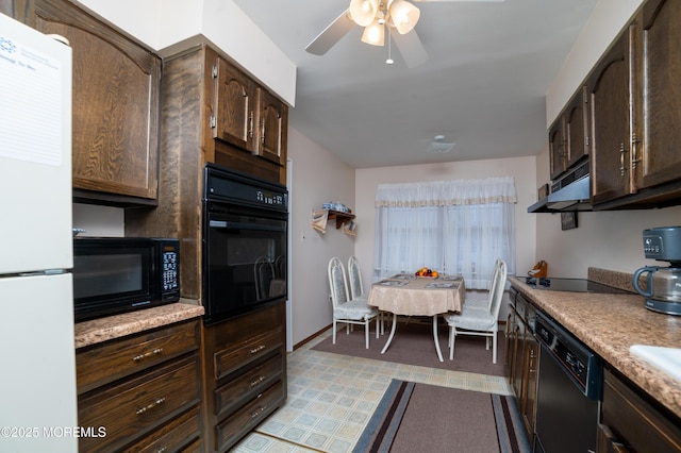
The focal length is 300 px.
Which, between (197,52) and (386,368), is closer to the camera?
(197,52)

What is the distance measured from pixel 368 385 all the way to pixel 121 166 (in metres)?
2.31

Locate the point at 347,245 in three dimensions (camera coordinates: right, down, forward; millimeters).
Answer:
(111, 298, 4871)

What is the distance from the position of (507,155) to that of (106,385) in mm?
4873

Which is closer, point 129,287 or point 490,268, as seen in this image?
point 129,287

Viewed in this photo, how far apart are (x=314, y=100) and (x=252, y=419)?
96.9 inches

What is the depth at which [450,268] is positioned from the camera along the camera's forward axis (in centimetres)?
460

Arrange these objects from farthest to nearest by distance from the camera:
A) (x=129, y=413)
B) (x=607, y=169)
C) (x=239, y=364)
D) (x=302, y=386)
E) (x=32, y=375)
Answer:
(x=302, y=386)
(x=239, y=364)
(x=607, y=169)
(x=129, y=413)
(x=32, y=375)

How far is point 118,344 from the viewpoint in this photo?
45.9 inches

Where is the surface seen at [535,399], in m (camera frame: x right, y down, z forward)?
(1.00, 0.88, 1.56)

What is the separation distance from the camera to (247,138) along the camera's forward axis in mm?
1828

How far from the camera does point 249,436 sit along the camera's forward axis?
185 centimetres

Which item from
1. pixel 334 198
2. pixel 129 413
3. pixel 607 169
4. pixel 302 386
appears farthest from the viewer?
pixel 334 198

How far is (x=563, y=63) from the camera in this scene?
209cm

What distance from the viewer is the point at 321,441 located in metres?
1.80

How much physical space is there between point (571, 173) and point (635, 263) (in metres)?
0.63

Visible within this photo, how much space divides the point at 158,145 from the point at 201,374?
4.03 feet

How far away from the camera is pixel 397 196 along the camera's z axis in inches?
194

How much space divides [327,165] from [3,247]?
368cm

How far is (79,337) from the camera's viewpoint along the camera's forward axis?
103 cm

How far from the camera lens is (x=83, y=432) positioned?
1.06 meters

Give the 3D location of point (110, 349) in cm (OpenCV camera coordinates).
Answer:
(-86, 46, 114)

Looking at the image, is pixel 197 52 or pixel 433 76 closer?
pixel 197 52
